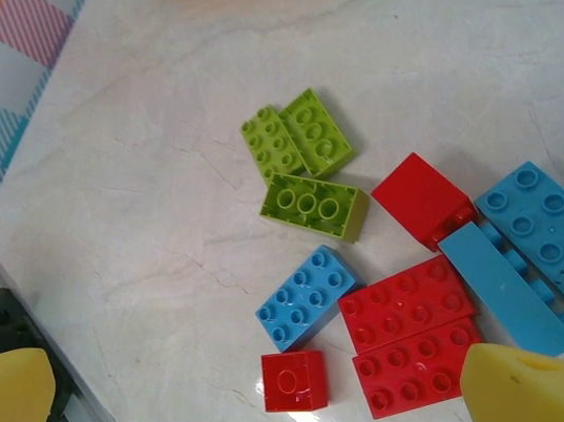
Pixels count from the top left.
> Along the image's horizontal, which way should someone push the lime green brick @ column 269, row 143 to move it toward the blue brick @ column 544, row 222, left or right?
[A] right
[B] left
[A] right
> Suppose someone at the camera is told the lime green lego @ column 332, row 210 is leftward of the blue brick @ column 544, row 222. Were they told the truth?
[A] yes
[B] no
[A] yes
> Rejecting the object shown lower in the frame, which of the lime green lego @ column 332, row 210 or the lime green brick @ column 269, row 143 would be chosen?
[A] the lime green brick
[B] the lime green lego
[A] the lime green brick
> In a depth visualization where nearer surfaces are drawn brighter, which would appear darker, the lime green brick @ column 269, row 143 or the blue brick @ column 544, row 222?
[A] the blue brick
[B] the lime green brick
[B] the lime green brick
